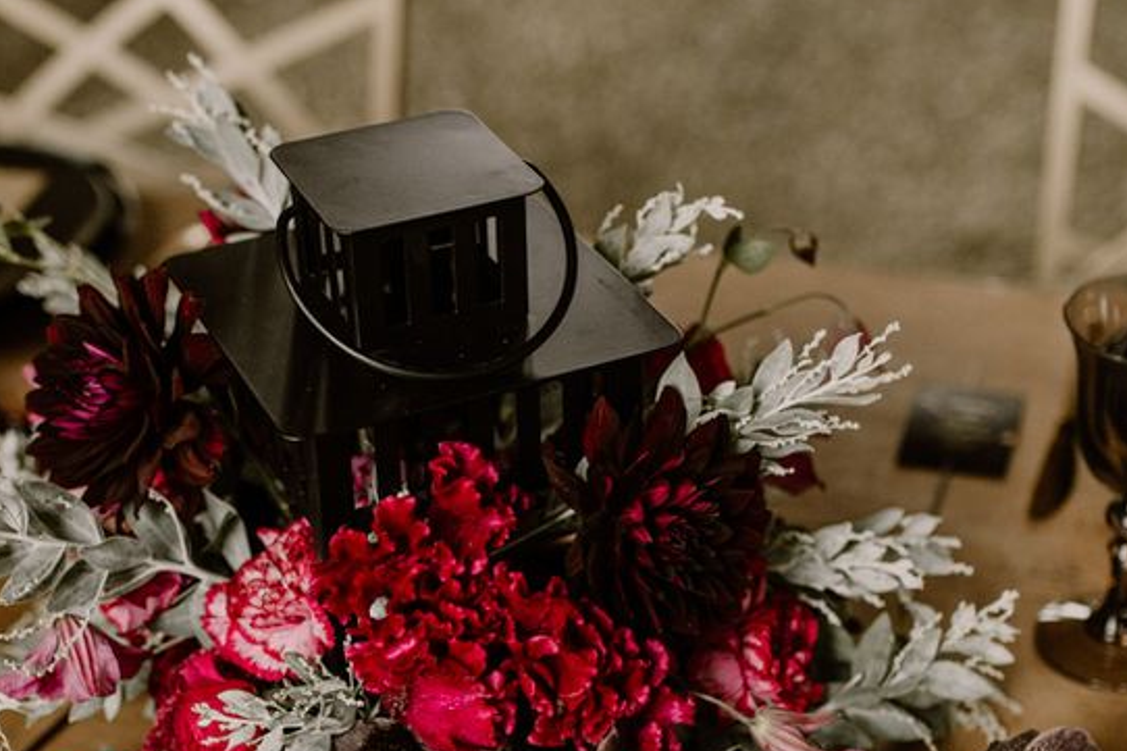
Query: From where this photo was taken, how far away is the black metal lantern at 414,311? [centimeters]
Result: 77.1
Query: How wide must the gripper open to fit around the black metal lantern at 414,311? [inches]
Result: 5.2
